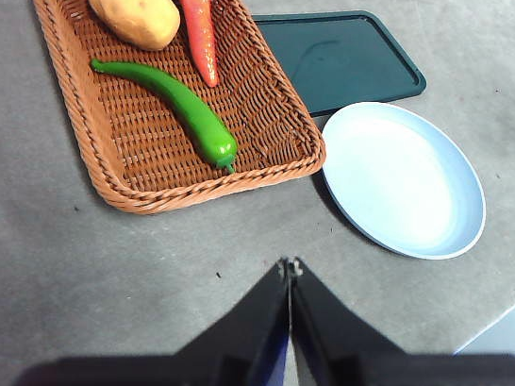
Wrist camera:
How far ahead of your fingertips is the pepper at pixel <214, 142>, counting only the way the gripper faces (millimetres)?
I'd say 238mm.
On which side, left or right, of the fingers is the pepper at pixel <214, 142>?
Left, judging by the image.
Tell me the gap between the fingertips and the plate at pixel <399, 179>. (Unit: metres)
0.363m.
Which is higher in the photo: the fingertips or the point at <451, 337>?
In the photo, the fingertips appear higher than the point at <451, 337>.
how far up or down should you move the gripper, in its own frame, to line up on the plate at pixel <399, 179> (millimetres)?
The gripper's vertical error to the plate at pixel <399, 179>, expressed in its own frame, is 88mm down.
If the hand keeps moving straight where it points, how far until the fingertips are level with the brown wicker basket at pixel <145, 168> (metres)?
Roughly 0.230m ahead of the tips.
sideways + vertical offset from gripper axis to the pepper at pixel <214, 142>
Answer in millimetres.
The alignment correction needed for the pepper at pixel <214, 142> in the end effector's frame is 64mm left and 22mm down.
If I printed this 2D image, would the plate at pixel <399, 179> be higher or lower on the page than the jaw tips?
The plate at pixel <399, 179> is higher in the 2D image.
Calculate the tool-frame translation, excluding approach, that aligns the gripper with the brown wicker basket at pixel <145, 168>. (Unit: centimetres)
To center the brown wicker basket at pixel <145, 168> on the tool axis, the gripper moves 12.2cm left and 4.2cm down.
